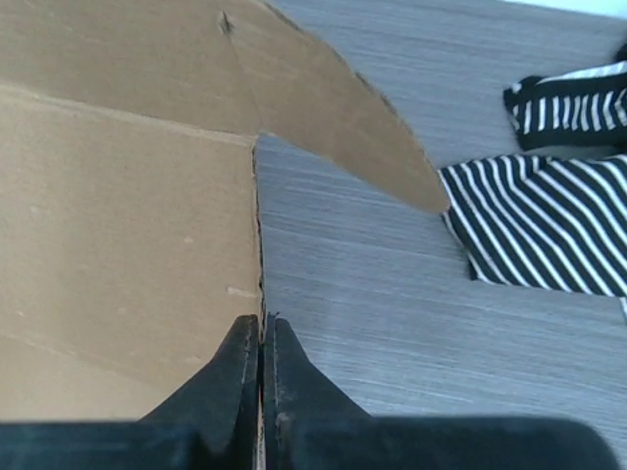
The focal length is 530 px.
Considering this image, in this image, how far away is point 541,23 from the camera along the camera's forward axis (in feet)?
1.340

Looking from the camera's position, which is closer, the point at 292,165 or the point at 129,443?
the point at 129,443

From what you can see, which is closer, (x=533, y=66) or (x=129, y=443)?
(x=129, y=443)

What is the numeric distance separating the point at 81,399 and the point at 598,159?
39.8 centimetres

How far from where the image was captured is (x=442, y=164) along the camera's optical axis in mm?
395

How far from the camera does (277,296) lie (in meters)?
0.380

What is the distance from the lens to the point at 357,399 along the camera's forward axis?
0.373 metres

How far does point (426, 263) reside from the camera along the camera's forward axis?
15.18 inches

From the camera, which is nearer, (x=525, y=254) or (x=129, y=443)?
(x=129, y=443)

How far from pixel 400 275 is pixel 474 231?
0.192ft

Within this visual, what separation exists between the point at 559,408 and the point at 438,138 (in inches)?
8.20

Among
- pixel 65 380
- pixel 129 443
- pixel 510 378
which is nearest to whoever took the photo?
pixel 129 443

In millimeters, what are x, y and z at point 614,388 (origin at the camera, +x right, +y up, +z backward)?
(208, -107, -378)

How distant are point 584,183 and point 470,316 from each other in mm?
113

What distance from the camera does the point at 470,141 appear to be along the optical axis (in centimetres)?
39.7

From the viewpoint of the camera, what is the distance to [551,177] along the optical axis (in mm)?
370

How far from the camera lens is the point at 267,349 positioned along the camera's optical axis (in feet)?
0.372

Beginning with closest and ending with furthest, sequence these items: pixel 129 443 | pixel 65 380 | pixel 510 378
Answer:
pixel 129 443 → pixel 65 380 → pixel 510 378

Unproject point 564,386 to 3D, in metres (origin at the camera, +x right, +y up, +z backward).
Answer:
(0.175, -0.106, -0.377)

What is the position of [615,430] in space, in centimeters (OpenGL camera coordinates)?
(20.8, -13.5, -37.4)

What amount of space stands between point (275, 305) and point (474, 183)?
0.540 ft

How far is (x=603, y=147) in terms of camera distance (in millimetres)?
391

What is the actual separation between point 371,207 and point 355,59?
0.367 feet
